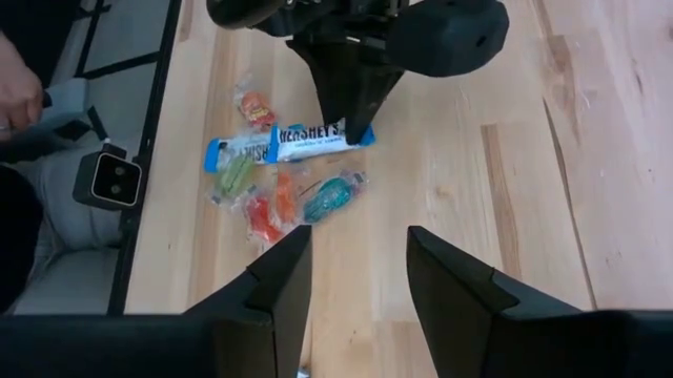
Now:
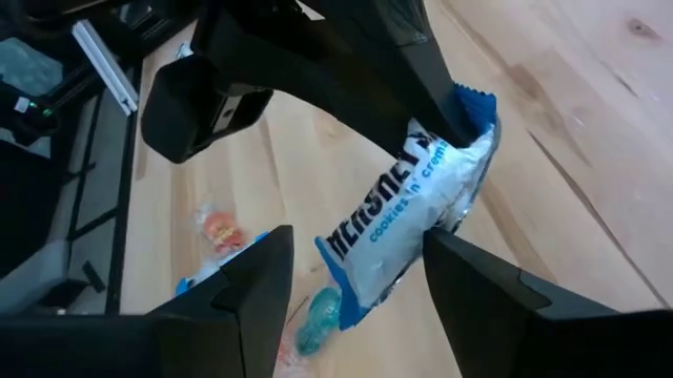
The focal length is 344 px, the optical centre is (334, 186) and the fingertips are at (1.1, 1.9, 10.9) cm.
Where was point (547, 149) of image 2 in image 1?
[551, 118]
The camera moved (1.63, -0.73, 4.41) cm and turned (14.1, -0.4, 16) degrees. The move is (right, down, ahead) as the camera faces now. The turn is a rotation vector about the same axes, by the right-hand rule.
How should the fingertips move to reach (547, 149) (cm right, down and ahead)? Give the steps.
Same point in image 1: (551, 118)
Lens distortion: small
Corrected for the turn = (551, 118) rotated by (-14.1, 0.4, -16) degrees = (531, 147)
Disparity in x = 531 - 547 = -16 px
Pixels from centre = 531 - 334 = 197 px
Depth = (focal length · move right - pixels from centre · move ahead) / disparity = (344 · 1.63 - 197 · 4.41) / (-16) = (560.72 - 868.77) / (-16) = -308.05 / (-16) = 19.3 cm
Right of the camera = (x - centre x) · depth / focal length = (547 - 334) · 19.3 / 344 = 12.0 cm
Down from the camera = (y - centre y) · depth / focal length = (149 - 186) · 19.3 / 344 = -2.1 cm
Offset = (right, down, depth) - fingertips = (12.0, -2.1, 19.3) - (1.1, 1.9, 10.9) = (10.9, -4.0, 8.4) cm
Between the fingers? no
